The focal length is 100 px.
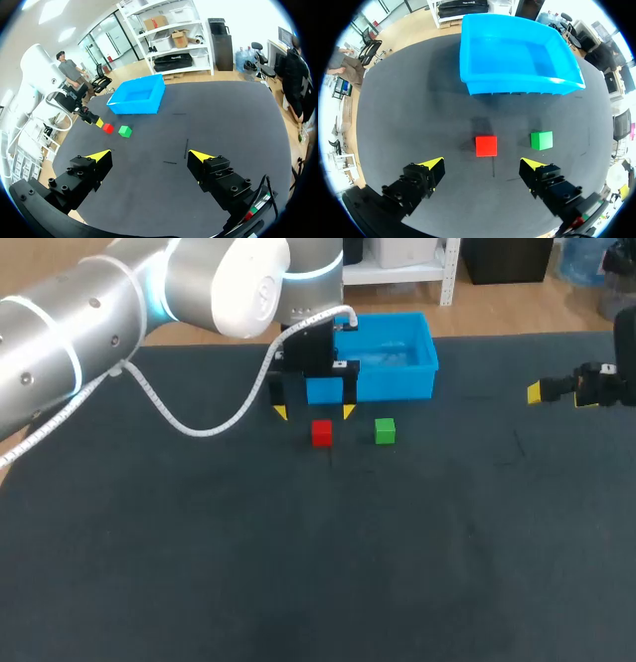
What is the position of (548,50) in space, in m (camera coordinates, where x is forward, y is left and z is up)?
(0.187, -0.179, 0.190)

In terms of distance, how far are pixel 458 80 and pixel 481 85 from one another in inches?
2.66

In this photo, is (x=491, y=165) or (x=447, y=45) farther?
(x=447, y=45)

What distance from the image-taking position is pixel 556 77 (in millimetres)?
187

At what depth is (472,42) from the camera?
181mm

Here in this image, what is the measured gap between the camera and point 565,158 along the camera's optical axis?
0.571ft

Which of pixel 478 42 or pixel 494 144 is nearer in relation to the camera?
pixel 494 144

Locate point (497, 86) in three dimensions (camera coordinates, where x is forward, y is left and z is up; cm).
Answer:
(14.3, -2.2, 5.1)

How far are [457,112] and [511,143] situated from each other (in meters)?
0.108

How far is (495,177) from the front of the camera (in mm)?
167

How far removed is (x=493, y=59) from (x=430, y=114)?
16.1 centimetres

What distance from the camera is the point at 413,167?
6.5 centimetres

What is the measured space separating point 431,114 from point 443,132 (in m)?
0.040

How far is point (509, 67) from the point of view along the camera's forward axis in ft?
0.600

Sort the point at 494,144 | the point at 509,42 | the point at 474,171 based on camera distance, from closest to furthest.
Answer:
the point at 494,144
the point at 474,171
the point at 509,42

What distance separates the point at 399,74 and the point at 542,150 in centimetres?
36.5

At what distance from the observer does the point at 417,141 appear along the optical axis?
166mm

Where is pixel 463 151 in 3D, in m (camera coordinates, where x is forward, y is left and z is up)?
(0.169, 0.031, -0.051)

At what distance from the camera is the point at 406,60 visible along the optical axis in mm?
183

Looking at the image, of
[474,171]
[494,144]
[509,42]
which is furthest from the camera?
[509,42]

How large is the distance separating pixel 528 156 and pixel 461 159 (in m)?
0.122

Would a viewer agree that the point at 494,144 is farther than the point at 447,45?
No

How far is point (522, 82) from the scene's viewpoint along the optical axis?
5.04 inches
